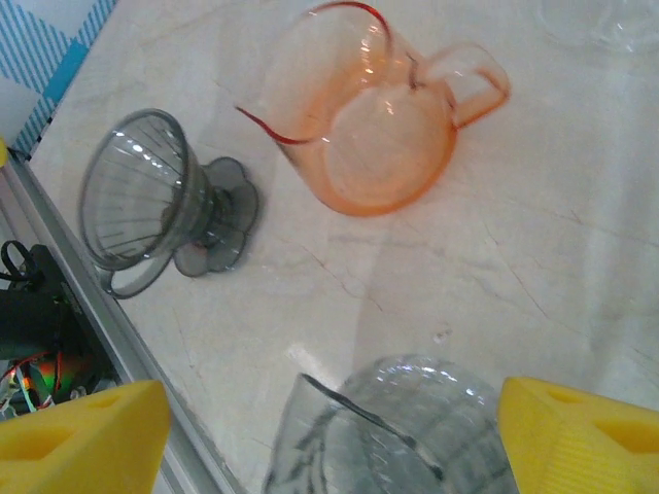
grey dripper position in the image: (154, 196)
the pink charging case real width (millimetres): Pink charging case not visible
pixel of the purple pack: Not in this picture
